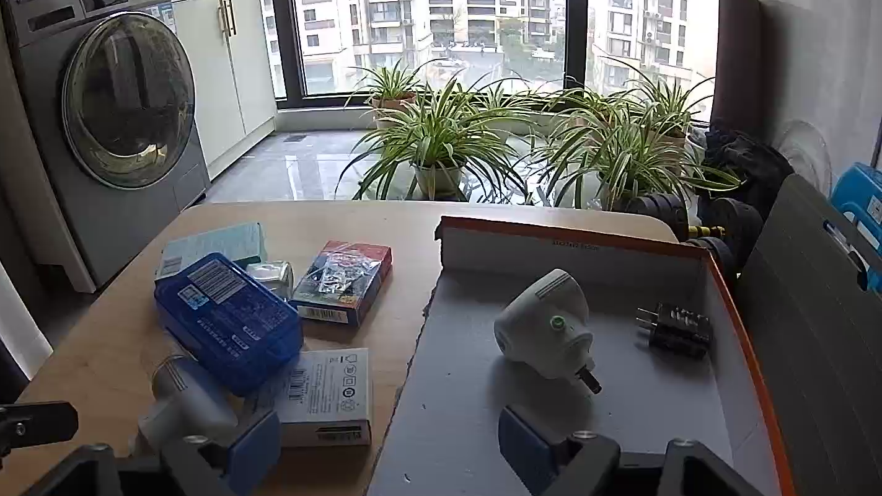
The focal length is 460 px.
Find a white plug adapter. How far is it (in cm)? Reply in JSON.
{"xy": [548, 325], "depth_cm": 26.5}
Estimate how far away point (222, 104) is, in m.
1.48
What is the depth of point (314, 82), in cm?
185.7
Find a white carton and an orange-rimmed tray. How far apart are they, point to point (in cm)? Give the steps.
White carton: at (325, 397), depth ≈ 26.0 cm
Orange-rimmed tray: at (752, 366), depth ≈ 21.7 cm
Gap across the image ≈ 25.9 cm
Depth gap = 26.0 − 21.7 = 4.3 cm
Total distance = √(gap across the image² + depth gap²) = √(25.9² + 4.3²) = 26.3 cm
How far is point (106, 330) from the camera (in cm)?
36.3
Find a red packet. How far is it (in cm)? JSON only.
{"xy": [343, 282], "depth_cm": 35.8}
